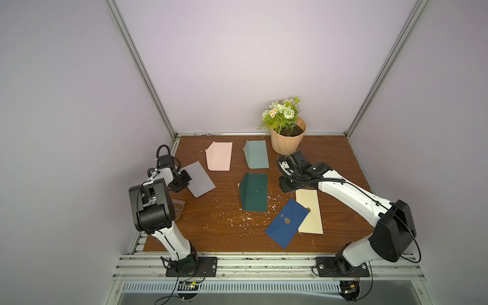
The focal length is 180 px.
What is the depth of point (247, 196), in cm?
95.1
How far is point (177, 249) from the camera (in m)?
0.60
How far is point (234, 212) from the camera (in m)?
0.90
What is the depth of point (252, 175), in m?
1.03
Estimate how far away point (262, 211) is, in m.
0.90
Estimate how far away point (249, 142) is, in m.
1.20
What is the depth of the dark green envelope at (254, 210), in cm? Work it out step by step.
Edge pixels: (242, 209), (267, 212)
Physical size ≈ 12.7 cm
Size in pixels = sqrt((267 - 242)^2 + (212 - 209)^2) = 25 px
Distance = focal length * physical size / size in pixels = 180 * 12.7 / 25 = 91.4 cm
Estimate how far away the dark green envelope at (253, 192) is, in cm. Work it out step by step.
Edge pixels: (239, 192), (267, 192)
Physical size ≈ 14.8 cm
Size in pixels = 267 - 239 = 28 px
Distance = focal length * physical size / size in pixels = 180 * 14.8 / 28 = 95.1 cm
